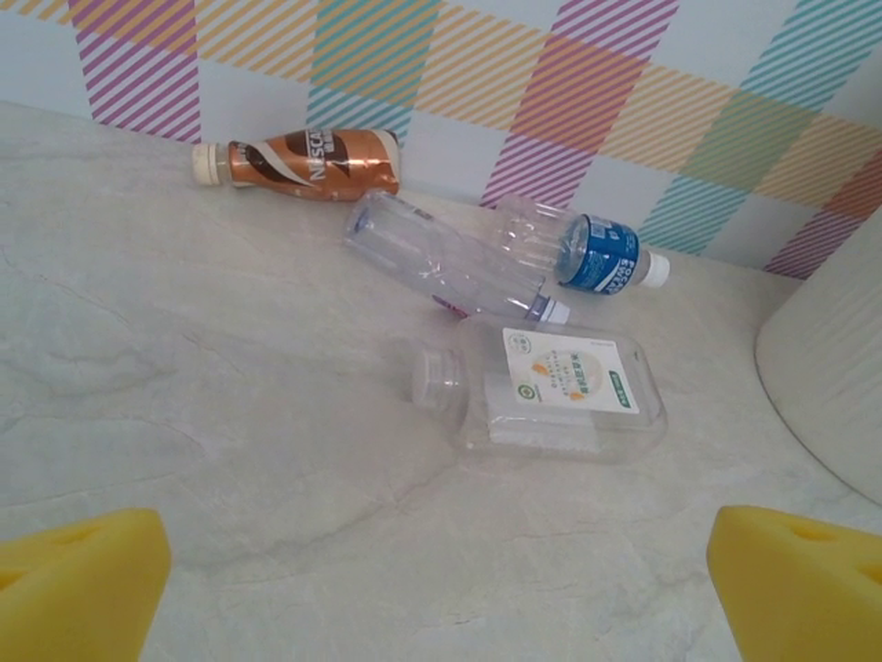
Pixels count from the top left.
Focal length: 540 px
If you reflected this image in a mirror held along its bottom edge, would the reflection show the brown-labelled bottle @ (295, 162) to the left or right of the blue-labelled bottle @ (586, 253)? Left
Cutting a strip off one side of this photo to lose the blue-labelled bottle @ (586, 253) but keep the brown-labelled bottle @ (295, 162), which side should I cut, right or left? Right
